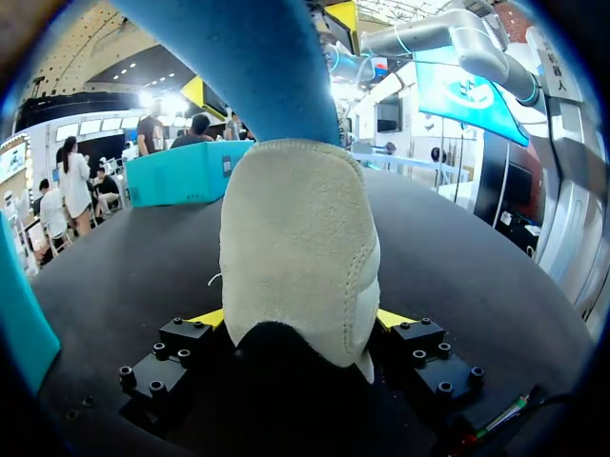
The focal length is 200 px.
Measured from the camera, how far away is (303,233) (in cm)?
6.4

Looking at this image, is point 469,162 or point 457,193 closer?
point 457,193

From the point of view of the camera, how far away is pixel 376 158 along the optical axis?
1848 millimetres

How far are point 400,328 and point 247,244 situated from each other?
0.072 m

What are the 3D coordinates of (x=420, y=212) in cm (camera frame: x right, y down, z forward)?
(24.9, -4.3, 37.4)

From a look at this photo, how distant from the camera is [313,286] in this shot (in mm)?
64

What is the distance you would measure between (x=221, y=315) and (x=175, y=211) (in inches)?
15.00

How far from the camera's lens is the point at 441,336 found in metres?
0.062

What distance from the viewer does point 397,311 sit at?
0.475 ft

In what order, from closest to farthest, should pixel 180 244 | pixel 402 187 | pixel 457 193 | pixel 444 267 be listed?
pixel 444 267
pixel 180 244
pixel 402 187
pixel 457 193

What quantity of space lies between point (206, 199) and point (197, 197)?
0.023m

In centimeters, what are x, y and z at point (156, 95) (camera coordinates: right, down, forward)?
(-460.4, -433.6, 392.6)

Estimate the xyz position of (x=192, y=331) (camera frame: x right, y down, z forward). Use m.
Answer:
(-0.046, 0.041, 0.068)

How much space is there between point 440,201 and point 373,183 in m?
0.236

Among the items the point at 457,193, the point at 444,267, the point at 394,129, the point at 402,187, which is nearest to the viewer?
the point at 444,267

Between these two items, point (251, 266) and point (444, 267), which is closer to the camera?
point (251, 266)

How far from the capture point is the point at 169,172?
1.274 ft

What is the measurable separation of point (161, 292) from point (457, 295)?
0.965 ft

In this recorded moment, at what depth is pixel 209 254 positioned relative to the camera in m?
0.226

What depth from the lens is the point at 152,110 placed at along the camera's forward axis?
13.228 ft

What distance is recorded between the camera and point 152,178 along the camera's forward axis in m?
0.395

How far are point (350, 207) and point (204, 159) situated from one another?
1.368 ft
